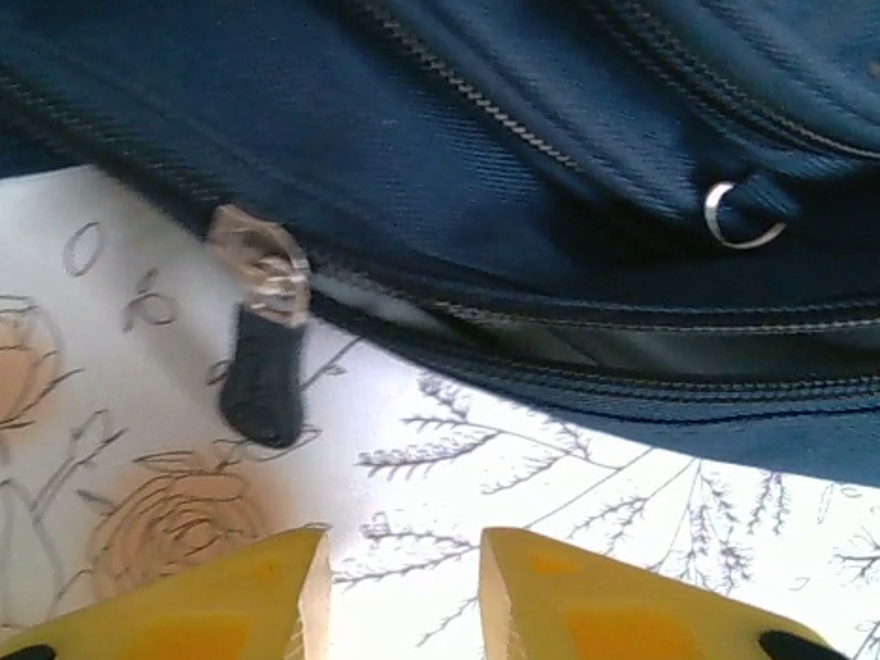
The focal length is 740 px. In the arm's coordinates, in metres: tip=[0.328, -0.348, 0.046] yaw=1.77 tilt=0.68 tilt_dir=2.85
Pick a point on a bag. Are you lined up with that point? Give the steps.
Bag: pixel (537, 85)
Going straight down, the gripper lands at: (344, 525)
Offset right in the picture: about 0.013 m
Offset up in the picture: about 0.060 m
Picture right, in the arm's axes = (cos(yaw), sin(yaw)) = (cos(1.77), sin(1.77)) = (-0.198, 0.980)
Picture up, in the arm's axes = (-sin(yaw), cos(yaw)) = (-0.980, -0.198)
Move = offset right * picture right + offset up * picture up = 0.013 * (-0.198, 0.980) + 0.060 * (-0.980, -0.198) = (-0.061, 0.001) m
New position = tip + move = (0.328, -0.348) + (-0.061, 0.001) = (0.267, -0.347) m
Length of the move = sqrt((-0.061)^2 + 0.001^2) = 0.061 m
Lined up (within 0.02 m)? 0.061 >= 0.02, so no
